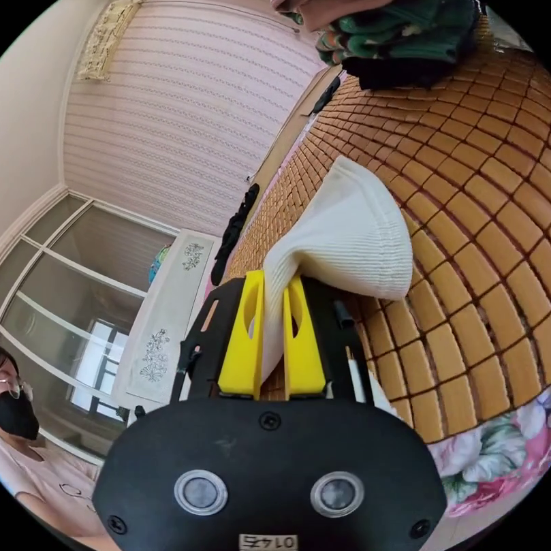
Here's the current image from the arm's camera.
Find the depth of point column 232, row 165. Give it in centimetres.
140.0 centimetres

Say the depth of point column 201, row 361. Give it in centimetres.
6.5 centimetres

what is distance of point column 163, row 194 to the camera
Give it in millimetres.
1539 millimetres

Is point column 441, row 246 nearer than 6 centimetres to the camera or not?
No

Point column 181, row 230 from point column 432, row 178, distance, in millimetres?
2060 millimetres

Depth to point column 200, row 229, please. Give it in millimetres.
1853 millimetres

